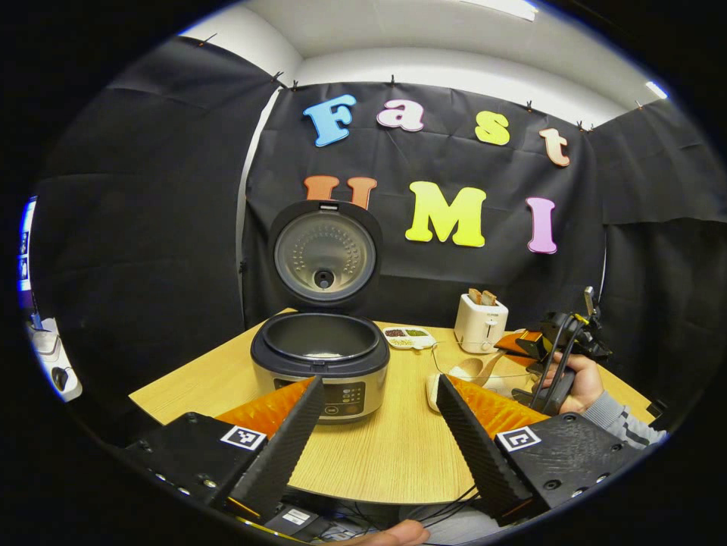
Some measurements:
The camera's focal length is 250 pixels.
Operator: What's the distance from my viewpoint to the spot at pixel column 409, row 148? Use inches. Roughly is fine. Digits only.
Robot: 38
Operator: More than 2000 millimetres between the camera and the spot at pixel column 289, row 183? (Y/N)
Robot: N
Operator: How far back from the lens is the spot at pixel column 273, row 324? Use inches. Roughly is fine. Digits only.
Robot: 16
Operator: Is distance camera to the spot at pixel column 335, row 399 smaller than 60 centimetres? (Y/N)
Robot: Y
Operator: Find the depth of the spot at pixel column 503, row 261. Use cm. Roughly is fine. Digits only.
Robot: 95
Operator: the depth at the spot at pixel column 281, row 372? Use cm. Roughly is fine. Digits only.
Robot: 29
